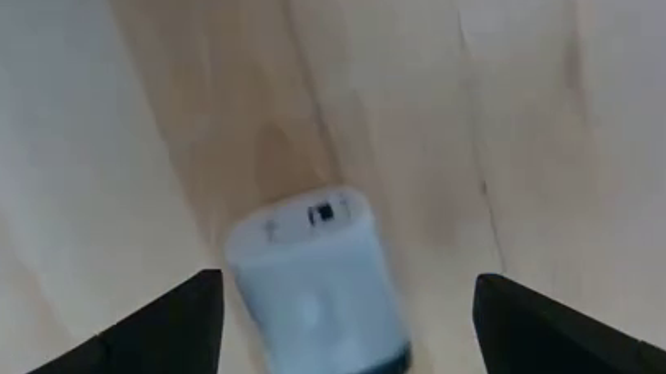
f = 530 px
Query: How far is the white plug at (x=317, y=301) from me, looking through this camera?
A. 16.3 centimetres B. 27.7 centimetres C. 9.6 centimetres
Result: C. 9.6 centimetres
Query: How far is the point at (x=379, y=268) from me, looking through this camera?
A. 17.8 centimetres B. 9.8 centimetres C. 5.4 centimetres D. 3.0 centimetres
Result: B. 9.8 centimetres
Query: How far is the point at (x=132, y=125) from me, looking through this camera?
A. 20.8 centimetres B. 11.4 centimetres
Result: B. 11.4 centimetres
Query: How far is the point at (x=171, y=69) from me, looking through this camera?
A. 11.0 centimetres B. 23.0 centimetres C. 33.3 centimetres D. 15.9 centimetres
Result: A. 11.0 centimetres
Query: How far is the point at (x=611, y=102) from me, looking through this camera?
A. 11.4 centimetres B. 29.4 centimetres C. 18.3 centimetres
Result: A. 11.4 centimetres
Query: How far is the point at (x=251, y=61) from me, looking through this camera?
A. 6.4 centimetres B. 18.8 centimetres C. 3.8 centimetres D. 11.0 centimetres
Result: D. 11.0 centimetres
